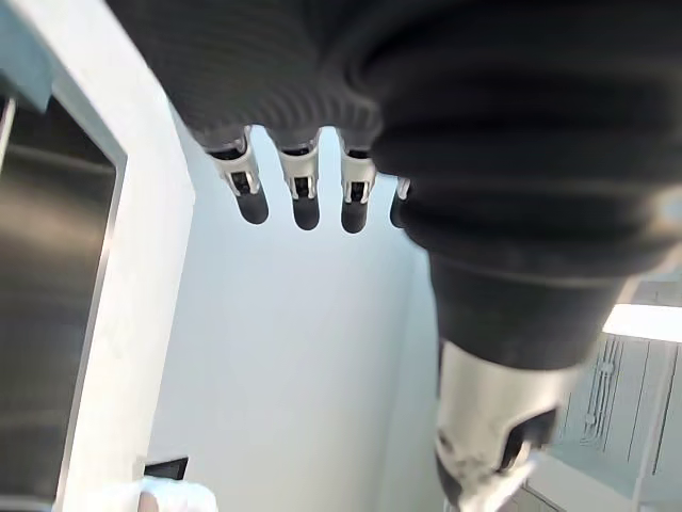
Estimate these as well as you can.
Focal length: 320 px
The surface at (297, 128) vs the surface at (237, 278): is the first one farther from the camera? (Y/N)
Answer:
N.
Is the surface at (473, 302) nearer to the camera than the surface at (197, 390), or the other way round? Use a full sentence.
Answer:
Of the surface at (197, 390) and the surface at (473, 302), the lower depth value goes to the surface at (473, 302).
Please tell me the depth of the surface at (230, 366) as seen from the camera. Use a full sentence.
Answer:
The range from the camera to the surface at (230, 366) is 155 centimetres.
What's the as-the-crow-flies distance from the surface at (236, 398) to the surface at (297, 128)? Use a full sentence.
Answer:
The distance separating the surface at (236, 398) and the surface at (297, 128) is roughly 173 centimetres.
